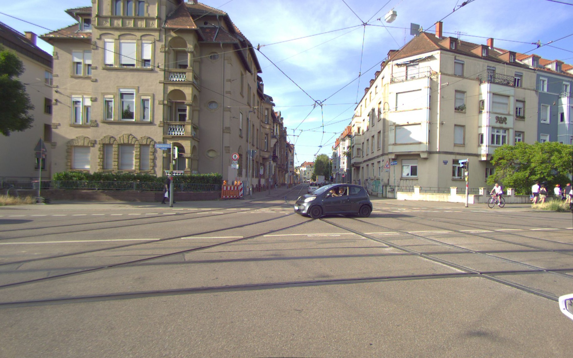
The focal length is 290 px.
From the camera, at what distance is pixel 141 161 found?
2273cm

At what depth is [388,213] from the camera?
13986 millimetres

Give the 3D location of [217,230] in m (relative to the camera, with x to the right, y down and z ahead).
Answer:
(-2.01, 1.32, 8.26)

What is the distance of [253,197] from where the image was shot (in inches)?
891

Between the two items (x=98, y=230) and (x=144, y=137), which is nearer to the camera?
(x=98, y=230)

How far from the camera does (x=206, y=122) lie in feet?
80.4

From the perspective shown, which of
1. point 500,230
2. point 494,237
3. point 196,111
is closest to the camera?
point 494,237

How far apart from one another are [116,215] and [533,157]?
101 ft

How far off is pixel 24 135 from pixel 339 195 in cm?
3277

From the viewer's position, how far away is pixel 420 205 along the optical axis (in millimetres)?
19076

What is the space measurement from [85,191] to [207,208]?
32.8 ft

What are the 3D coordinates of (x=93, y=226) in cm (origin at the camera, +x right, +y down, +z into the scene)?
(-542, 121, 817)

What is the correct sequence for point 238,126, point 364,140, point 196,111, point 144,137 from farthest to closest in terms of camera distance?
point 364,140, point 238,126, point 196,111, point 144,137

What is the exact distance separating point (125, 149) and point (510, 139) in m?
38.4

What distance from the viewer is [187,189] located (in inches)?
790

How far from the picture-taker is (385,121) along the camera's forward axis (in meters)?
32.0

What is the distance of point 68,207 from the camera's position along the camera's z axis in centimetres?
1282

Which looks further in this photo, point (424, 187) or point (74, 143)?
point (424, 187)

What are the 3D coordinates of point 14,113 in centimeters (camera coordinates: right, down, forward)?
(-1517, -361, 1627)

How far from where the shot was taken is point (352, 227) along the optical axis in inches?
366

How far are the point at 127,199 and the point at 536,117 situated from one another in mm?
42101

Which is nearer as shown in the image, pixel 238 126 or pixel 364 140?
pixel 238 126

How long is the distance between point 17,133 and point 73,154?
8.84 meters
